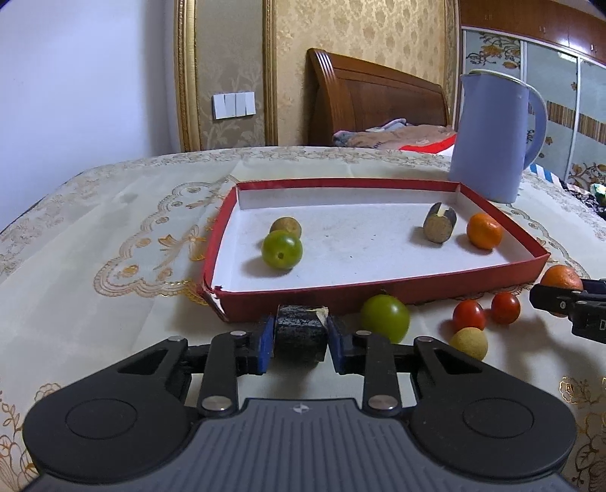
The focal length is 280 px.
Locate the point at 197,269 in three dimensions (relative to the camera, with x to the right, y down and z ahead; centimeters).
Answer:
(-9.1, 1.5, 24.2)

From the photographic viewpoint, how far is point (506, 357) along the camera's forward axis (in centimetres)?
15.6

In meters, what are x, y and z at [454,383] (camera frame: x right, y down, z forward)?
(0.042, 0.035, 0.062)

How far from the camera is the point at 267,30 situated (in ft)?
2.727

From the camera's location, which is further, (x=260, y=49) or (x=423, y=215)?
(x=260, y=49)

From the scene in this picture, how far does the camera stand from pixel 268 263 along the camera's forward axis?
23.5 centimetres

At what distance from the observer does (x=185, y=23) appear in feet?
2.033

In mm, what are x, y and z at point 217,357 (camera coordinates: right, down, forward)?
(-26, 33, 82)

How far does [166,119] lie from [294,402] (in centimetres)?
102.6

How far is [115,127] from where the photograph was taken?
0.711m

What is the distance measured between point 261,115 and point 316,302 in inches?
39.82

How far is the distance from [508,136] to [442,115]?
2.232m

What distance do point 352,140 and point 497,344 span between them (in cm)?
109.8

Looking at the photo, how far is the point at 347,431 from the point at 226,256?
0.699ft

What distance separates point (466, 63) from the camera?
2.465m

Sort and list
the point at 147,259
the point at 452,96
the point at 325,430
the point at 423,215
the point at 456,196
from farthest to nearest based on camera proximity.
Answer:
the point at 452,96 → the point at 456,196 → the point at 423,215 → the point at 147,259 → the point at 325,430

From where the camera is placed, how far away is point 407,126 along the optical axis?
1471mm

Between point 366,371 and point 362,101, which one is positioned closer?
point 366,371

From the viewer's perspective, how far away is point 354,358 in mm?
99

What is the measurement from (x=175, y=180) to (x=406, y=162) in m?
0.467

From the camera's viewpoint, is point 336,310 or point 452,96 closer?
point 336,310

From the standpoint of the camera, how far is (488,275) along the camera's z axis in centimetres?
19.8

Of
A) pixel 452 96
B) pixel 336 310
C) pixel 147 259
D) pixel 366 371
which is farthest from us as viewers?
pixel 452 96
